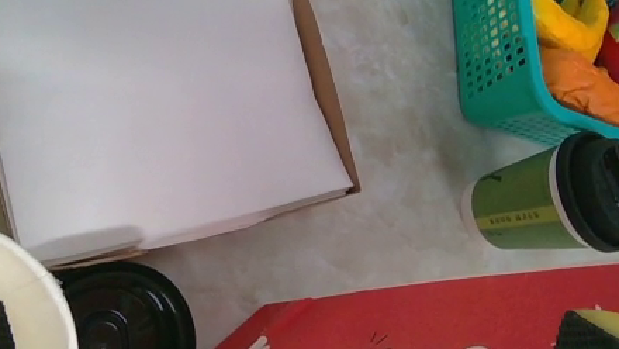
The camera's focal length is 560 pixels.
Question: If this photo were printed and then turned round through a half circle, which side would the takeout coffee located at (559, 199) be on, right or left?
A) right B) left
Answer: B)

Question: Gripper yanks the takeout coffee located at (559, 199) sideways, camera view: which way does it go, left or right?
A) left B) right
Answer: A)

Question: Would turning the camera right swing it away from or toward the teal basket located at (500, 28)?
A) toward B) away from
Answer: A)

